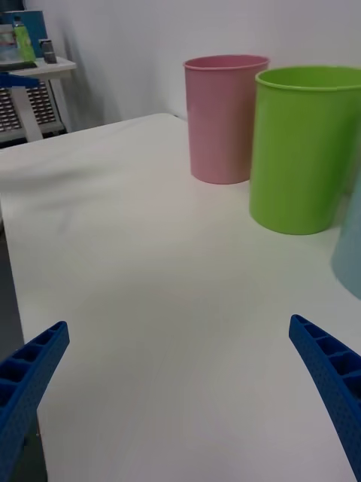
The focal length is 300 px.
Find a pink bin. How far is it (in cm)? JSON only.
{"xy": [221, 121], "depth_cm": 55.8}
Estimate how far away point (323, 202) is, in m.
0.455
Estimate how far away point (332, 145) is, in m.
0.393
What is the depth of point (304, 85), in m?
0.481
